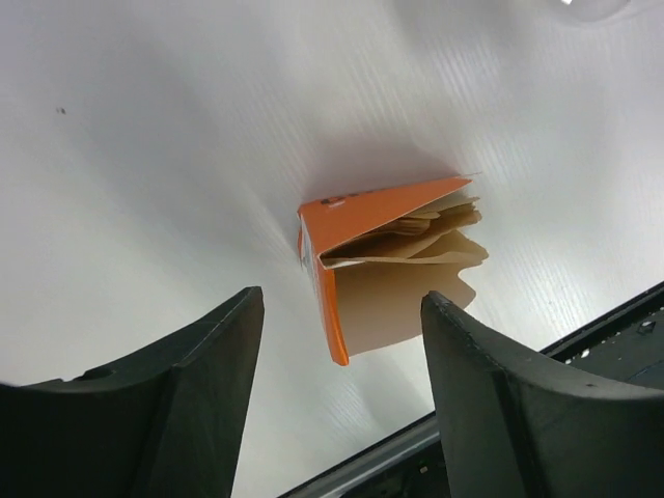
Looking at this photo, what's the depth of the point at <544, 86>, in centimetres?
28.8

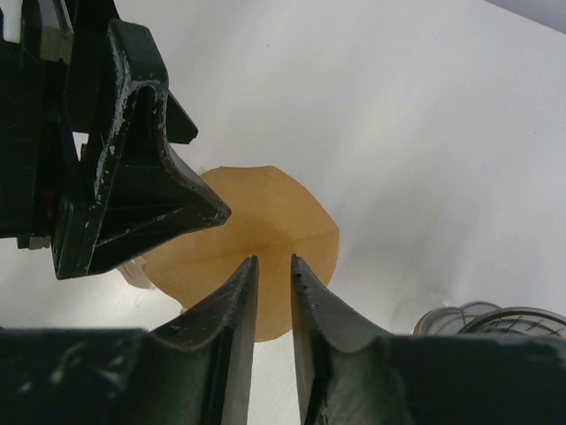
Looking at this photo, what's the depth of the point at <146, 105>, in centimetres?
9.6

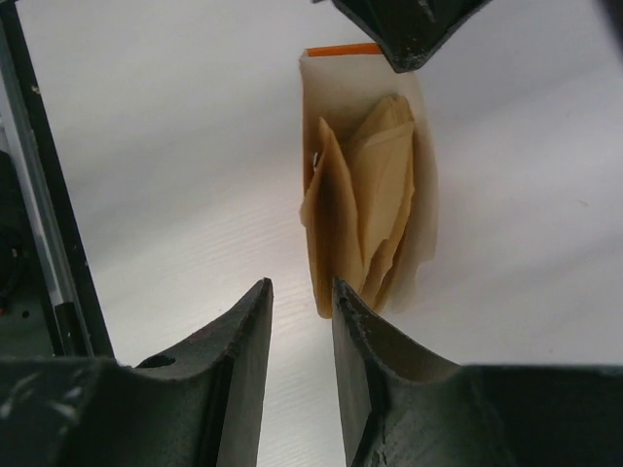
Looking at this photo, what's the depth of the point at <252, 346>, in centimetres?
8.9

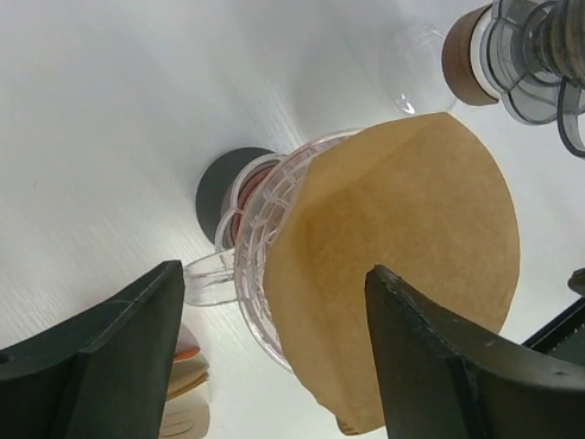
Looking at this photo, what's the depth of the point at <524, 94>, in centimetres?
28.4

